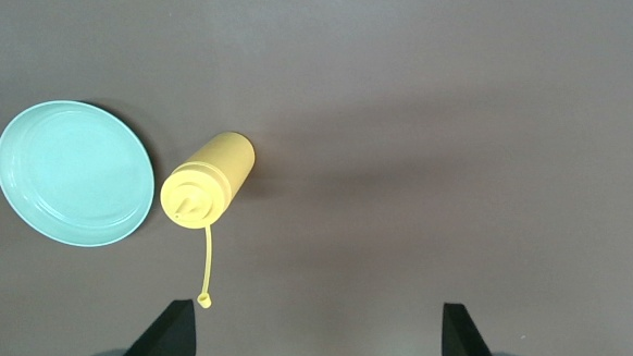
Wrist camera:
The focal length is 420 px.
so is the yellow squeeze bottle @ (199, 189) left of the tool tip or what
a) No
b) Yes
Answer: b
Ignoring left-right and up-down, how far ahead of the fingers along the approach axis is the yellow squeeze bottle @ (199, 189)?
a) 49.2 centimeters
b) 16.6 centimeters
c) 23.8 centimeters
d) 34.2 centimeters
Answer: c
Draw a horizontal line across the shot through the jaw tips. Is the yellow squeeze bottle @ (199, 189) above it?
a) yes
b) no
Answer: a
